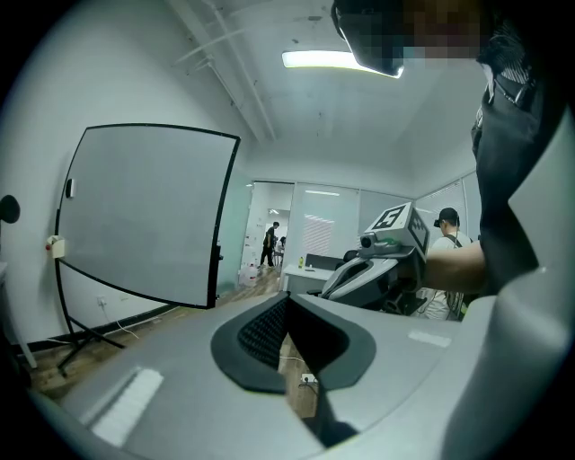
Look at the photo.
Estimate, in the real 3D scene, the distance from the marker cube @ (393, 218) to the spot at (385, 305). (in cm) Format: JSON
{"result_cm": 12.2}

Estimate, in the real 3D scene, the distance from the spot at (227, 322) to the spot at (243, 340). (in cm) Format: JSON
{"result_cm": 1.4}

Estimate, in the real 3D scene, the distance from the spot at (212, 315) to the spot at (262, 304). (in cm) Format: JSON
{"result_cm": 3.6}

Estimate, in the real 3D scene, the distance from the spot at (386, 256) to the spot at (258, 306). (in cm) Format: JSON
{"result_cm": 16.4}

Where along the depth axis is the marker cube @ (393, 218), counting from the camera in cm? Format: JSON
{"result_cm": 16.9}

